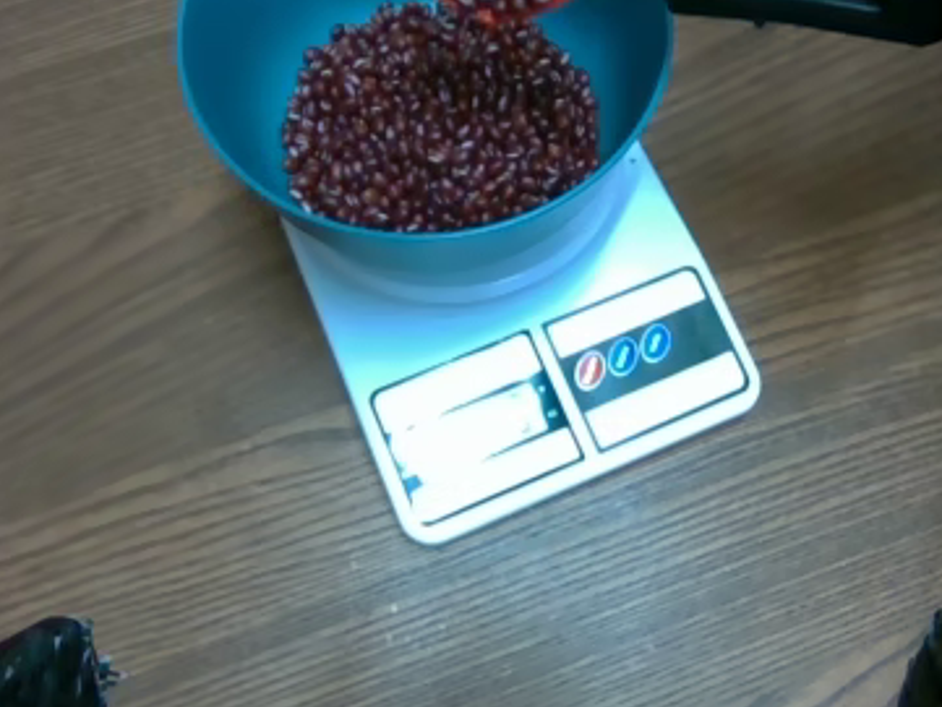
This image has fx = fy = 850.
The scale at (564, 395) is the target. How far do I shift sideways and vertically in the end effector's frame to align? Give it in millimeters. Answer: 20 mm to the right / 82 mm down
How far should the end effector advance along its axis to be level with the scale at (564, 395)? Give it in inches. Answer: 8.7 in
